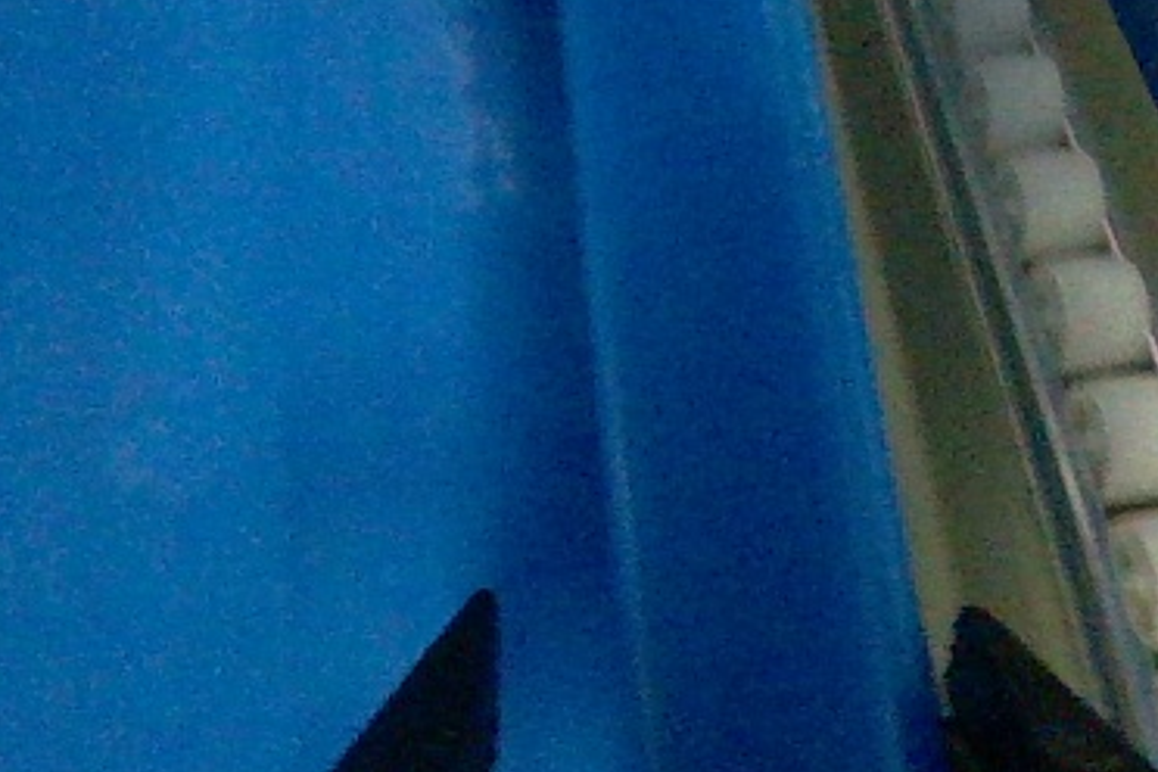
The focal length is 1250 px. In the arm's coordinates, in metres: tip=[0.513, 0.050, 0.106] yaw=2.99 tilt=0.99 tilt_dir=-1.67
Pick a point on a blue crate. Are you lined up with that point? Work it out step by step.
Blue crate: at (207, 197)
Spot straight below the gripper: (696, 614)
Gap right in the picture ≈ -0.100 m
Gap up in the picture ≈ 0.114 m
Picture right, in the arm's axes = (cos(yaw), sin(yaw)) = (cos(2.99), sin(2.99)) = (-0.989, 0.151)
Picture up, in the arm's axes = (-sin(yaw), cos(yaw)) = (-0.151, -0.989)
Move = gap right × picture right + gap up × picture up = -0.100 × (-0.989, 0.151) + 0.114 × (-0.151, -0.989) = (0.082, -0.128) m
Target = tip + move = (0.513, 0.050) + (0.082, -0.128) = (0.595, -0.078) m
Distance to move = √(0.082² + (-0.128)²) = 0.152 m
Lined up (within 0.02 m)? 0.152 ≥ 0.02, so no
